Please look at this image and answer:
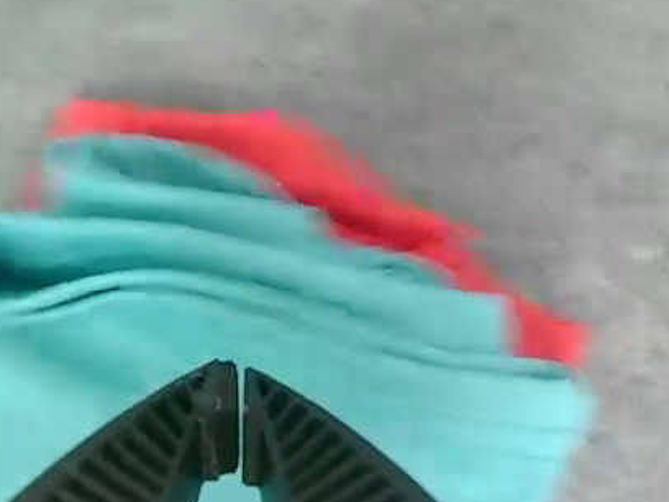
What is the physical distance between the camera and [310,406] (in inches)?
4.66

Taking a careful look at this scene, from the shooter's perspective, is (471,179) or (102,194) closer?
(102,194)

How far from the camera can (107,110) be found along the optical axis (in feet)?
0.583

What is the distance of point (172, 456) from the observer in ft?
0.349

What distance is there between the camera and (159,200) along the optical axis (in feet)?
0.543

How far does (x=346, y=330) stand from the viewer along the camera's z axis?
173 millimetres

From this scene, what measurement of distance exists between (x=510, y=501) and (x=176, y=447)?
0.106 metres

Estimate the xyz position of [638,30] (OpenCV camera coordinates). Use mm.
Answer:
(88, -64, 225)

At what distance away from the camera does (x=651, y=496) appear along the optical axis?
0.251m

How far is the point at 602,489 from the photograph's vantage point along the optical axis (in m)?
0.244

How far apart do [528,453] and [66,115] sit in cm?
13.8

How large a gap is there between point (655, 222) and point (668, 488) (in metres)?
0.088

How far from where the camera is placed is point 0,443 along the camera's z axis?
0.155 meters

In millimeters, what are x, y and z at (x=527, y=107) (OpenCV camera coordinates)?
(54, -41, 217)

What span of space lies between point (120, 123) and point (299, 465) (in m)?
0.106

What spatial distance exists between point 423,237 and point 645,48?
3.59 inches

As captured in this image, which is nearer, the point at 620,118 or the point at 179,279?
the point at 179,279

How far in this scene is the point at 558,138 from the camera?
0.221 meters

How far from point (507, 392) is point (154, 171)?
9.8cm

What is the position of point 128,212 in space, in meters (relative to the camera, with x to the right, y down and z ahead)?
(-0.047, -0.009, 0.165)
